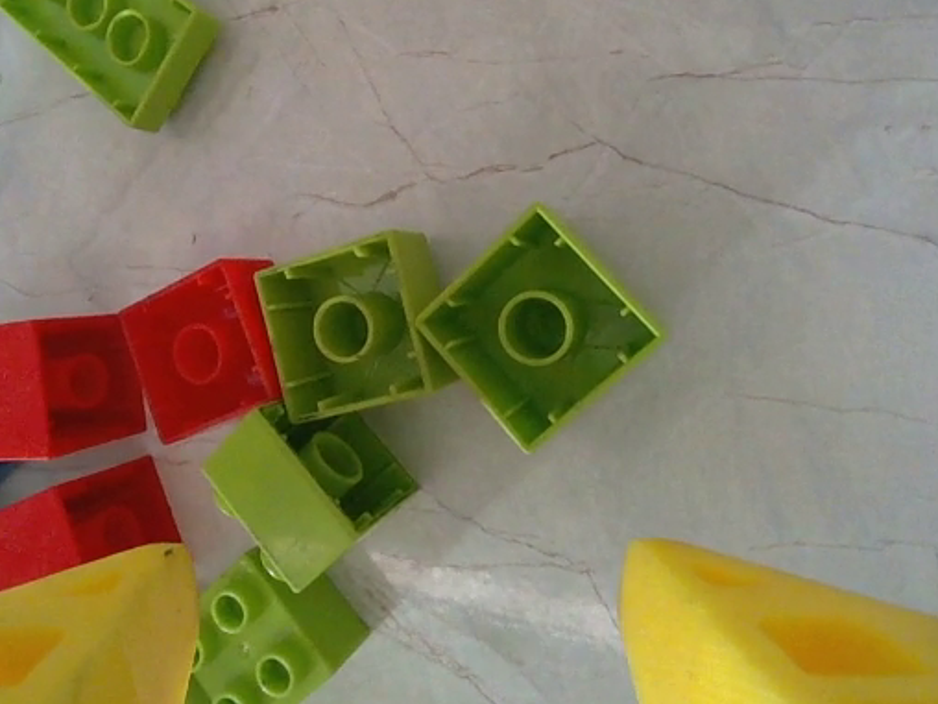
If the arm reached for the image centre instead of the studded lime brick at (264,662), which way would it be off from the studded lime brick at (264,662), left or right?
A) right
B) left

A

To blur out the red bricks at (191,348) for privacy, which half of the image should I blur, right or left?
A) left
B) right

A

Which side of the red bricks at (191,348) is its far side from the gripper, right or left, as the camera sees it?
A) right
B) left

B

